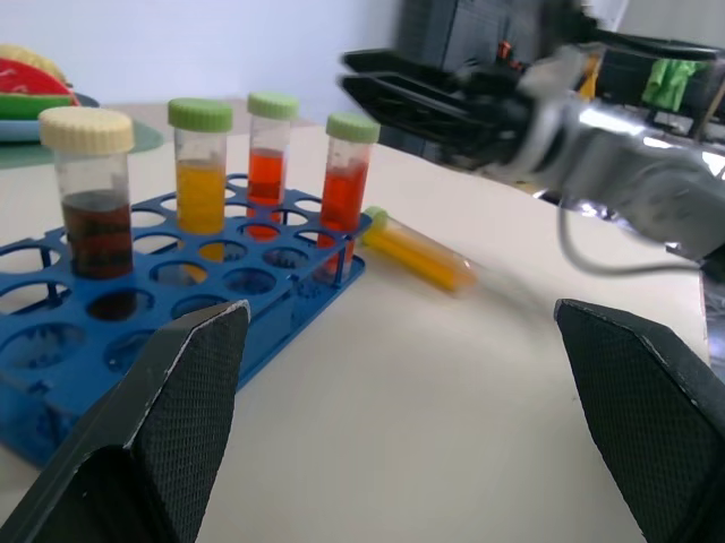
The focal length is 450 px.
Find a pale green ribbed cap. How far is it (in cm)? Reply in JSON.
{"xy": [278, 106], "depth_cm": 30.1}
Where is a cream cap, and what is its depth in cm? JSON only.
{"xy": [79, 130], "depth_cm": 18.0}
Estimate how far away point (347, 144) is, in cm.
28.5
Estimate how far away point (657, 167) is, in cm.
26.4
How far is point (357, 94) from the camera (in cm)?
27.0
